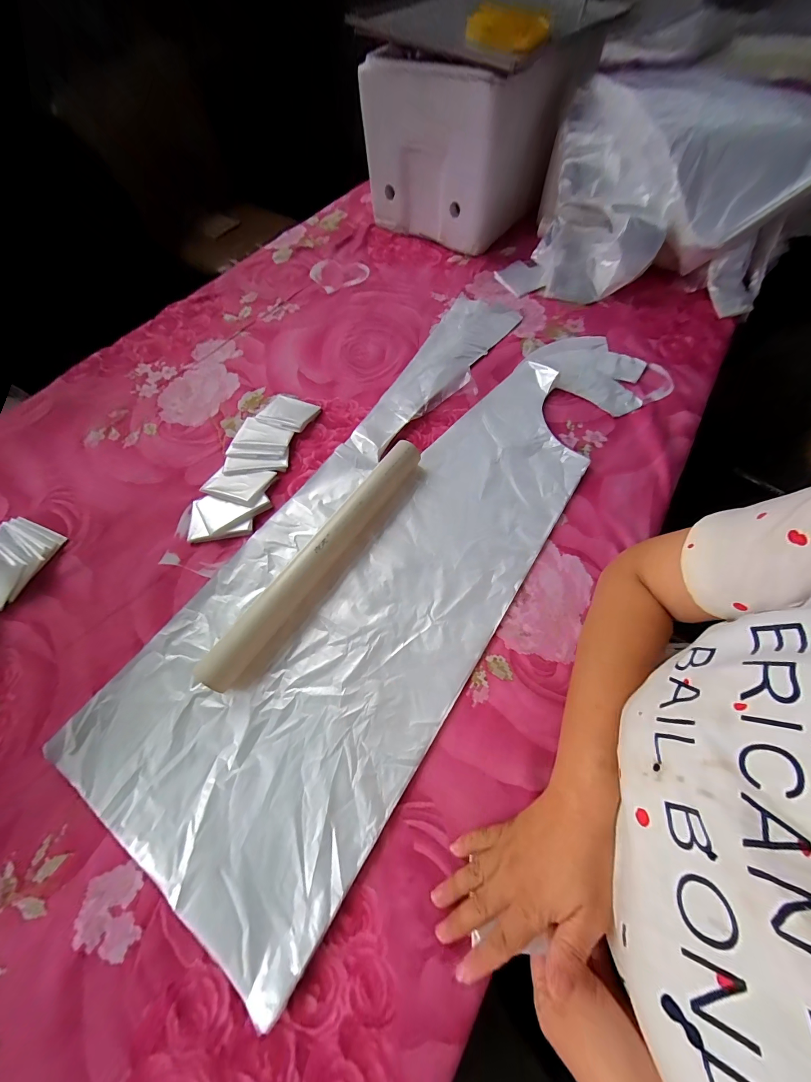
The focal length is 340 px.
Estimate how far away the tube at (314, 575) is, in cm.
40.8
